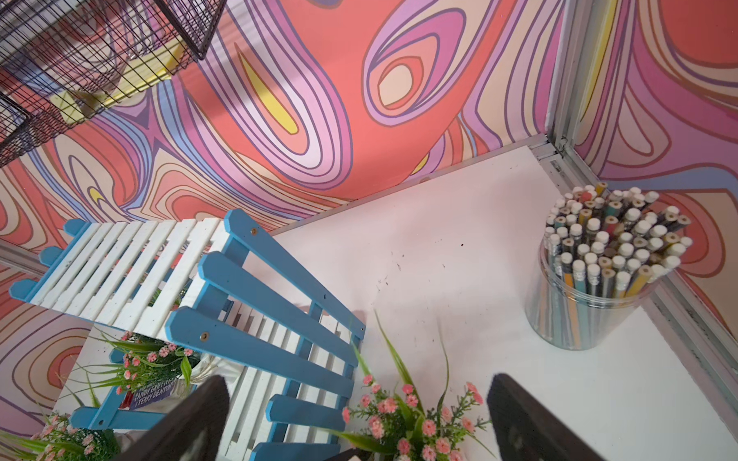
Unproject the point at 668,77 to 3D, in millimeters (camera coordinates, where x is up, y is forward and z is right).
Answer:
(153, 307, 321)

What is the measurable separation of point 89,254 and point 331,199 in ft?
1.328

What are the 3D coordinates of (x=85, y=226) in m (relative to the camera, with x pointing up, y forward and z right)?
(0.005, 0.346, -0.371)

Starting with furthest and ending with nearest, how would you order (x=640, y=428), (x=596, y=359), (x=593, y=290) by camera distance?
1. (x=596, y=359)
2. (x=640, y=428)
3. (x=593, y=290)

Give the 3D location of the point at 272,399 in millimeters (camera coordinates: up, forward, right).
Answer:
(-148, 254, -91)

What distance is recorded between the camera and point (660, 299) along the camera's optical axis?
34.7 centimetres

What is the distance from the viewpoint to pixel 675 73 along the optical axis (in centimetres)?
29.8

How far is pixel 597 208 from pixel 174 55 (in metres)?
0.396

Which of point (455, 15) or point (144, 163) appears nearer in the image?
point (455, 15)

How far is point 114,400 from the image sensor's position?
1.218 feet

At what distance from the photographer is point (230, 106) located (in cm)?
46.4

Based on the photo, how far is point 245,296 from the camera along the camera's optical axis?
0.218 m

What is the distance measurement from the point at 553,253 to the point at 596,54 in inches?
13.78

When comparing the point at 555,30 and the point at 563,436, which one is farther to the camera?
the point at 555,30

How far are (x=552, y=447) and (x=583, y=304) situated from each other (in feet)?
0.753

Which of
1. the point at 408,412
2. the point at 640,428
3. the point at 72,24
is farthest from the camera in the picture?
the point at 72,24

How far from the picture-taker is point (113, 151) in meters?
0.498

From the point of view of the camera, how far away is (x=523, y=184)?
481 mm

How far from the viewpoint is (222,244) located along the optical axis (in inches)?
8.65

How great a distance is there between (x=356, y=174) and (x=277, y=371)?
1.334 ft

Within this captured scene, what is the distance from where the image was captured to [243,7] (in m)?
0.370

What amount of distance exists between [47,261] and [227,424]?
31.8cm

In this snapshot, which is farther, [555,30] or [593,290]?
[555,30]
